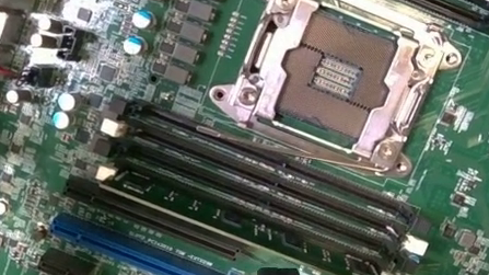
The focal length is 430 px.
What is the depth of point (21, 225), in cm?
21.8
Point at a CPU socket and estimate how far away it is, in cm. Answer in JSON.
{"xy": [333, 82], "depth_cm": 20.3}
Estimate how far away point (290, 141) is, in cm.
20.7
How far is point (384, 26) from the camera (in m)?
0.193
